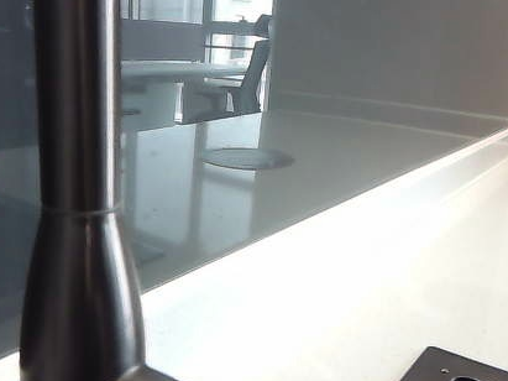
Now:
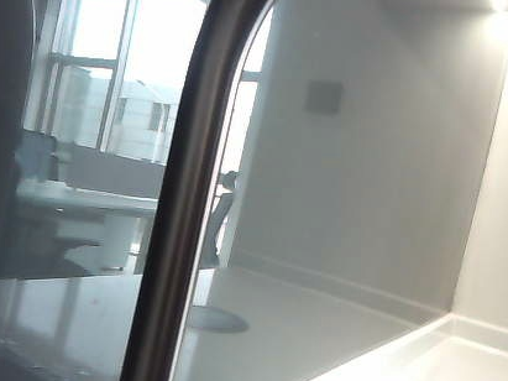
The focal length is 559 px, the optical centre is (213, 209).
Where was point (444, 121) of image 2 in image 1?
out of view
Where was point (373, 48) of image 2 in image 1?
out of view
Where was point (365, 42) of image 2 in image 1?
out of view
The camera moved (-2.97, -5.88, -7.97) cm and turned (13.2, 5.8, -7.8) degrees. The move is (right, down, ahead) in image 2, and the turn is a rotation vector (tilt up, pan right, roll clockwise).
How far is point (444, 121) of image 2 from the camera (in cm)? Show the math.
In image 1: out of view, so can't triangulate
Estimated depth ≈ 88.8 cm
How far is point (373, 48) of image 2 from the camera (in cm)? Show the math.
In image 1: out of view, so can't triangulate
Estimated depth ≈ 62.2 cm
